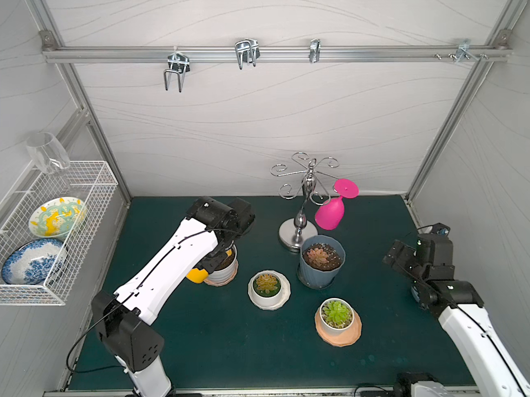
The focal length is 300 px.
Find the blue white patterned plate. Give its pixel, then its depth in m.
(30, 263), 0.638 m
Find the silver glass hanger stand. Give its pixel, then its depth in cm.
(290, 234), 110.2 cm
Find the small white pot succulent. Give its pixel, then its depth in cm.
(270, 290), 89.6 cm
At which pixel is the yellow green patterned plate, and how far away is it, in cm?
(59, 217), 72.3 cm
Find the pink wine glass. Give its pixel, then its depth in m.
(328, 215), 0.967 m
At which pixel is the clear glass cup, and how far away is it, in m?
(41, 145), 0.647 m
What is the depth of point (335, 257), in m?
0.950
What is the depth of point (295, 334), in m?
0.877
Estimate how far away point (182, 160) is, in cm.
112.2
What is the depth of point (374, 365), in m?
0.827
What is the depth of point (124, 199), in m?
1.241
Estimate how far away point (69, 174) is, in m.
0.717
